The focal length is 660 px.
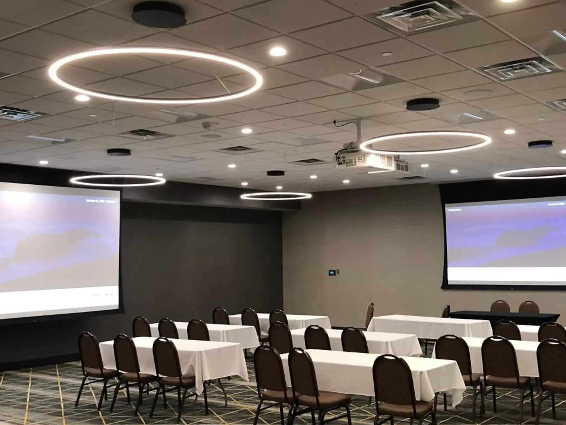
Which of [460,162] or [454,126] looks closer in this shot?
[454,126]

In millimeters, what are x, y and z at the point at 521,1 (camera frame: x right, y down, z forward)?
(1664, -1475, 4537)

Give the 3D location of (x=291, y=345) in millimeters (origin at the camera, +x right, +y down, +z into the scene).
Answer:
(131, 2042, 10135)

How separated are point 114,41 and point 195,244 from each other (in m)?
11.7

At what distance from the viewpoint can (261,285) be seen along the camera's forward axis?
60.9 feet

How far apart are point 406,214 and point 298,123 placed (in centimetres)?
882

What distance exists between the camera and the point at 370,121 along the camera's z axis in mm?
8652

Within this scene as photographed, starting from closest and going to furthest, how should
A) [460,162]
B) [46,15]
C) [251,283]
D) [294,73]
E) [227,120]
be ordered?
[46,15] < [294,73] < [227,120] < [460,162] < [251,283]

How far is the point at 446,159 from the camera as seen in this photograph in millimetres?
12094

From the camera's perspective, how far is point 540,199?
14.8 meters

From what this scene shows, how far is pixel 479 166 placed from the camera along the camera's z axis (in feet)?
42.8

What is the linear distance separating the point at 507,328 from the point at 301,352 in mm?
4284

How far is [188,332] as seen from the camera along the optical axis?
1109 cm

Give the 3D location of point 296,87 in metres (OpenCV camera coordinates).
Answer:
(0.14, -1.31, 6.83)

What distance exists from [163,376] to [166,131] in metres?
3.29

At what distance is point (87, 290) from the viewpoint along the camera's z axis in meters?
13.3

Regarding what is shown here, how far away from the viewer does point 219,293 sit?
1732cm

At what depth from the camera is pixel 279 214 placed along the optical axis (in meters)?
19.4

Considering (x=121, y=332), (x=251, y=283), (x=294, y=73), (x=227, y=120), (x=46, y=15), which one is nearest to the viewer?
(x=46, y=15)

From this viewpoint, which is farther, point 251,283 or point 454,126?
point 251,283

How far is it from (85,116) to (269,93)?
249 cm

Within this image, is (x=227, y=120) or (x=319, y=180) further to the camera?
(x=319, y=180)

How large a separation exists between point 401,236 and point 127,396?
949 centimetres
